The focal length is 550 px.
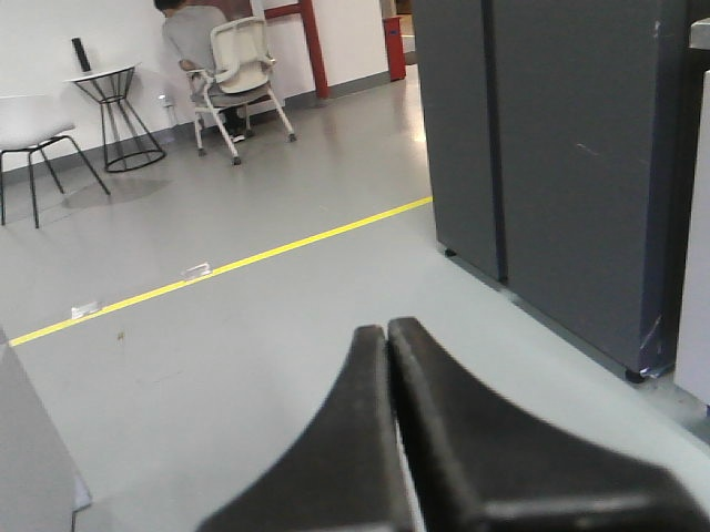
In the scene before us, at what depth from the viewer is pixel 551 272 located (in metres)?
1.43

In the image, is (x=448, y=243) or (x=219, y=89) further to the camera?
(x=219, y=89)

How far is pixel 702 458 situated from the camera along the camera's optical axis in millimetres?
1077

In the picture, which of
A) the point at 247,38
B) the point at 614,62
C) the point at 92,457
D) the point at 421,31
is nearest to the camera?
the point at 614,62

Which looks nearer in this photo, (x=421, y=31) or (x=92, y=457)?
(x=92, y=457)

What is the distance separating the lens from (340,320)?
5.711 ft

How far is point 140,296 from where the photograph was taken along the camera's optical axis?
2153 millimetres

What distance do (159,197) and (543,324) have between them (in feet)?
7.85

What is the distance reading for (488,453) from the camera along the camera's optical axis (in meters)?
0.06

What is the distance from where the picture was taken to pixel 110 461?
4.509 feet

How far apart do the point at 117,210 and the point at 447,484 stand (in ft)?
11.07

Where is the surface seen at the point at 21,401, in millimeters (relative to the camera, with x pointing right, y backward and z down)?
(-610, -1049, 305)

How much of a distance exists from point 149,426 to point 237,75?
2.62 m

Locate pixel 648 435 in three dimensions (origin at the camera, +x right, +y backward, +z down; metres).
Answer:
(0.639, -1.152, 0.404)

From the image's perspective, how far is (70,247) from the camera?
2765 mm

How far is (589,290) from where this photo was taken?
1313 mm

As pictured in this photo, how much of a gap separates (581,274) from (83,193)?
3.24 m

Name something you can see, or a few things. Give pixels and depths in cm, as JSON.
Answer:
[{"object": "dark cabinet", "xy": [555, 167], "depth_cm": 128.2}]
